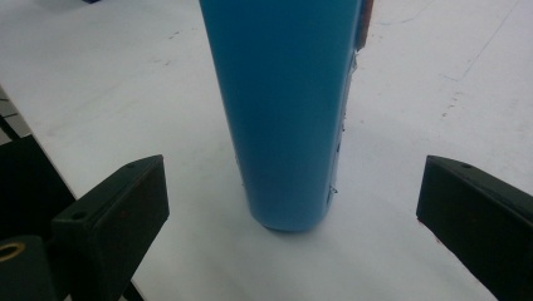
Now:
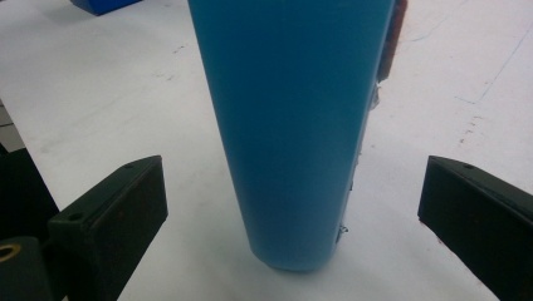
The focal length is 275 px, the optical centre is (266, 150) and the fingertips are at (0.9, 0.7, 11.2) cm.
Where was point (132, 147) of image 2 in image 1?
[135, 129]
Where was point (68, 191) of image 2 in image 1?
[76, 171]
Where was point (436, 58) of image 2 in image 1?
[423, 38]
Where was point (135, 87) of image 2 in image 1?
[133, 72]
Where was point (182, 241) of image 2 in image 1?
[187, 211]
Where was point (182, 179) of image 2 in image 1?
[184, 156]
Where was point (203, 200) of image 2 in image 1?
[204, 174]
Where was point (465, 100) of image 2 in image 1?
[449, 78]
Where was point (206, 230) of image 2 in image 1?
[209, 200]
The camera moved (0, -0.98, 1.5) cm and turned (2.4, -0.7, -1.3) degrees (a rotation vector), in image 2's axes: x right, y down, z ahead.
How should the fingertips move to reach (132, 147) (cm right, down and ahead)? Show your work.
In image 1: (135, 129)
Lens distortion: small
Without the rotation = (135, 129) rotated by (-2.4, 0.7, 1.3) degrees = (140, 138)
Parallax in y = 138 − 147 = -9 px, too small to triangulate
Estimated depth ≈ 24.6 cm
Right of the camera = (x − centre x) × depth / focal length = (132 − 266) × 24.6 / 275 = -12.0 cm
Down from the camera = (y − centre y) × depth / focal length = (147 − 150) × 24.6 / 275 = -0.3 cm
Offset = (right, down, depth) − fingertips = (-12.0, -0.3, 24.6) − (0.9, 0.7, 11.2) = (-12.9, -1.0, 13.4) cm
Between the fingers? no
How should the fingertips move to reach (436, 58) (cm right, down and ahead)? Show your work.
In image 1: (423, 38)
Lens distortion: small
Without the rotation = (423, 38) rotated by (-2.4, 0.7, 1.3) degrees = (427, 54)
Parallax in x = 427 − 436 = -9 px, too small to triangulate
Estimated depth ≈ 28.8 cm
Right of the camera ≈ 18.1 cm
Down from the camera ≈ -9.8 cm
Offset = (right, down, depth) − fingertips = (18.1, -9.8, 28.8) − (0.9, 0.7, 11.2) = (17.2, -10.5, 17.6) cm
Between the fingers? no
